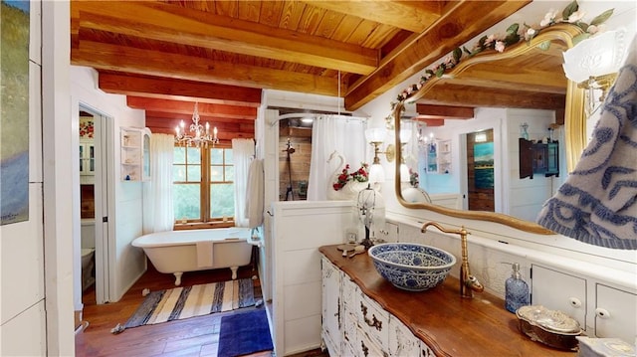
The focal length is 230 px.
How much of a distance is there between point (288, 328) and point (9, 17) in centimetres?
204

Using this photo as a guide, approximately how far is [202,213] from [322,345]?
122 inches

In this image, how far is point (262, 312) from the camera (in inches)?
97.2

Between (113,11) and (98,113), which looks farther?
(98,113)

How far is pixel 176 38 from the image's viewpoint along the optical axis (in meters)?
1.48

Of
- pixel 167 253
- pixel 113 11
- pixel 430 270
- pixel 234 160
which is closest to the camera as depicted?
pixel 430 270

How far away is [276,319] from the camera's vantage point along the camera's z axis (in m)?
1.79

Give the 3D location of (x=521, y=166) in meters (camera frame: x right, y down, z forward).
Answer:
(0.98, -0.06, 1.13)

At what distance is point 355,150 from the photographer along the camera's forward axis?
7.63ft

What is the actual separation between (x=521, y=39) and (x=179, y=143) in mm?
4321

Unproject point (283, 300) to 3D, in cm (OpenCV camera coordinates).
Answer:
(-27, 94, 179)

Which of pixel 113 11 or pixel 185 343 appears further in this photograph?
pixel 185 343

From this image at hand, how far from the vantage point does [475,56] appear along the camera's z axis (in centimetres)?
121

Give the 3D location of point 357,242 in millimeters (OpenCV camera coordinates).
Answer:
(317, 513, 1882)

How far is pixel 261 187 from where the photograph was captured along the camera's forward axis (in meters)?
2.68

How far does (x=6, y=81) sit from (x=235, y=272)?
10.7 feet

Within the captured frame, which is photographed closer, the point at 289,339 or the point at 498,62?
the point at 498,62

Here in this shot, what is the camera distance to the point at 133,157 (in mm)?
2951

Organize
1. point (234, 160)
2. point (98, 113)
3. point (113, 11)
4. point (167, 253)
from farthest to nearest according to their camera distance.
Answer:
point (234, 160) → point (167, 253) → point (98, 113) → point (113, 11)

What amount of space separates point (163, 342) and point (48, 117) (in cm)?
232

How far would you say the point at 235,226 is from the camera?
4078 millimetres

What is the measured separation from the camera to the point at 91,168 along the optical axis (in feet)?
10.7

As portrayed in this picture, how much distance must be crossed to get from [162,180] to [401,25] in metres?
3.81
